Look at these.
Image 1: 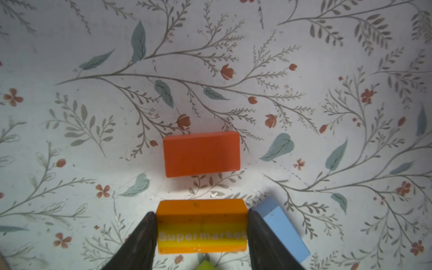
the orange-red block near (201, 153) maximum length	59 millimetres
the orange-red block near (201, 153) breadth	31 millimetres
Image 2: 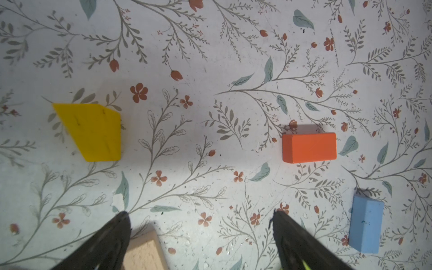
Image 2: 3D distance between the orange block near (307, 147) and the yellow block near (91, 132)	207 millimetres
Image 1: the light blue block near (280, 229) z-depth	134 millimetres
